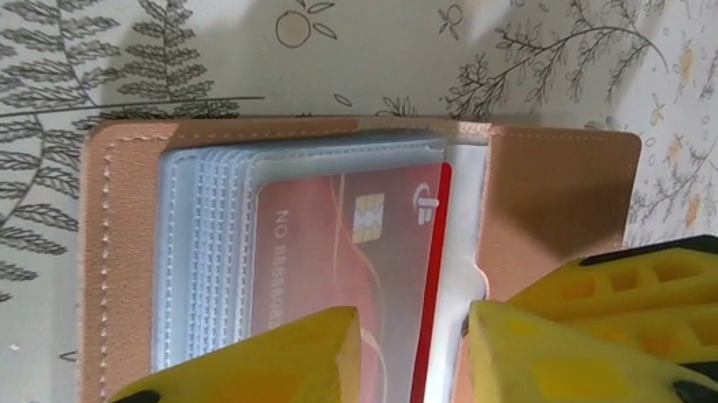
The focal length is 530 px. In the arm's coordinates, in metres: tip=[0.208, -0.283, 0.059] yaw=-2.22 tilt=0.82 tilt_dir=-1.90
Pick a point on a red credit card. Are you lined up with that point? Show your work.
Red credit card: pixel (350, 237)
Going straight down, the gripper lands at: (319, 276)
Error right in the picture ≈ 0.009 m
Error up in the picture ≈ 0.007 m
Picture right, in the arm's axes = (cos(yaw), sin(yaw)) = (cos(-2.22), sin(-2.22)) = (-0.605, -0.797)
Picture up, in the arm's axes = (-sin(yaw), cos(yaw)) = (0.797, -0.605)
Move = error right · picture right + error up · picture up = 0.009 · (-0.605, -0.797) + 0.007 · (0.797, -0.605) = (0.000, -0.011) m
Goal = tip + move = (0.208, -0.283) + (0.000, -0.011) = (0.208, -0.294) m
Distance to move = √(0.000² + (-0.011)²) = 0.011 m
Lined up (within 0.02 m)? 0.011 < 0.02, so yes
